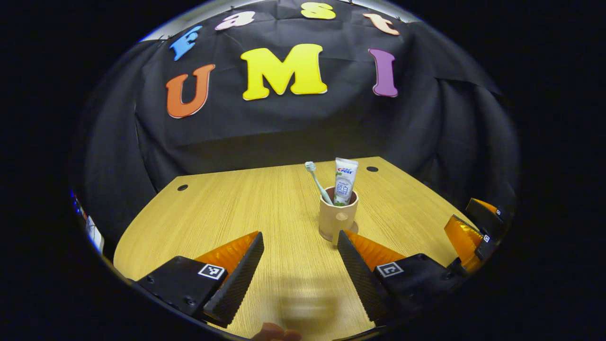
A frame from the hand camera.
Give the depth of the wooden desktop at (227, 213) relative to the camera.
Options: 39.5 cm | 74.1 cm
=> 39.5 cm
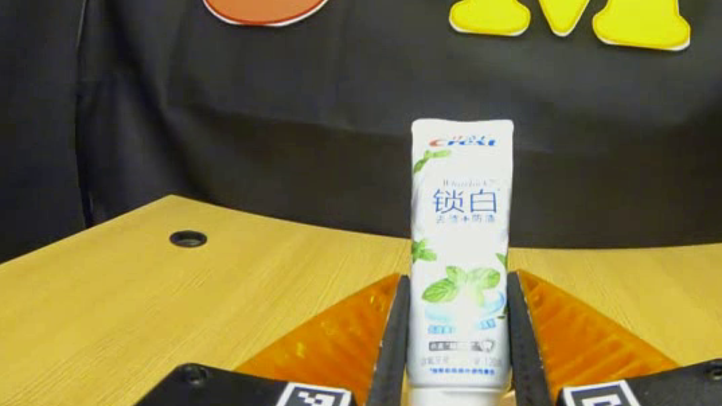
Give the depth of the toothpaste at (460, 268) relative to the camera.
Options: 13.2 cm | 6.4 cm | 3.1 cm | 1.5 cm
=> 13.2 cm
